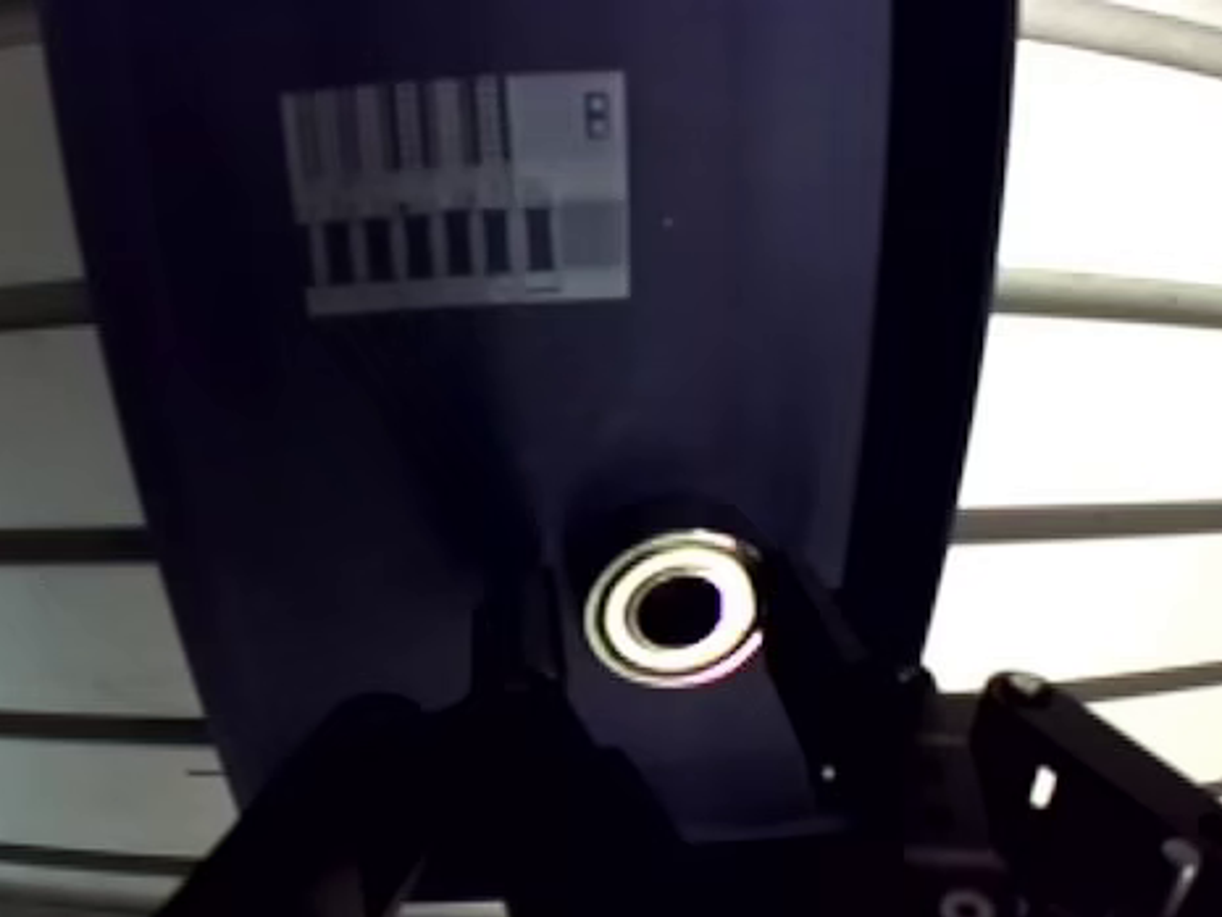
**Question:** As the camera sees it, on which side, left or right, is the bearing free to be touched without a sideways swipe also catching the dark housing?
(a) right
(b) left
**Answer:** (a) right

**Question:** If you number the objects in this photo along a horizontal line so that the dark housing gets a smaller number than the bearing, do you start counting from the right or left?
(a) left
(b) right
**Answer:** (a) left

